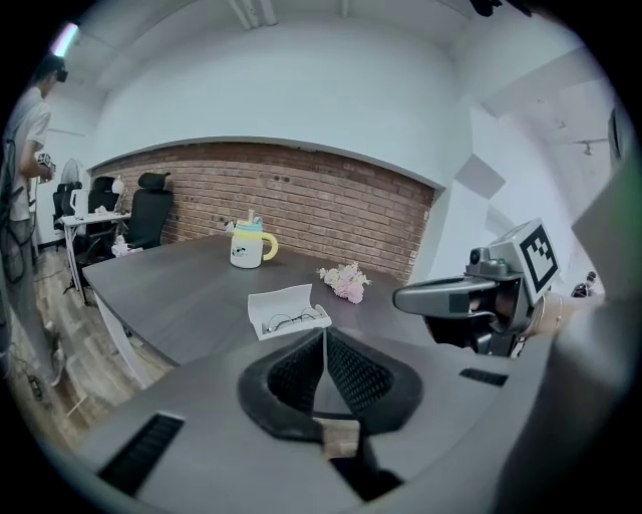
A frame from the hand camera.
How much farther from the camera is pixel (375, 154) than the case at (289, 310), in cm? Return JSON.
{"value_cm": 44.0}
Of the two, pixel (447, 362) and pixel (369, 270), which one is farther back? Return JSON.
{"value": "pixel (369, 270)"}
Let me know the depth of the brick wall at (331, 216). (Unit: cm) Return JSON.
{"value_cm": 99.8}
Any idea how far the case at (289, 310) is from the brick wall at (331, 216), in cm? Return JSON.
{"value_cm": 78.0}
